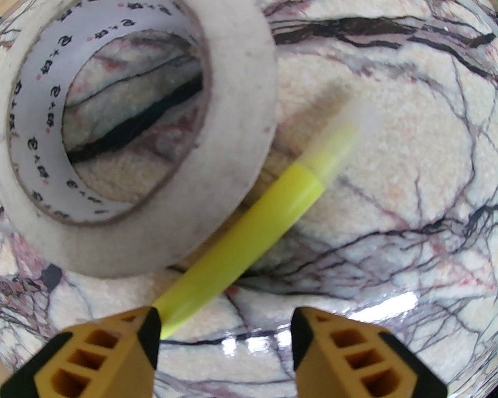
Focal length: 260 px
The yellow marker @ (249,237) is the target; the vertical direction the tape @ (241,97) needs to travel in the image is down.
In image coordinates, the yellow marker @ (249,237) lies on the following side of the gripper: right.
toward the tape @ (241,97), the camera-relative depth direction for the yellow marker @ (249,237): closer
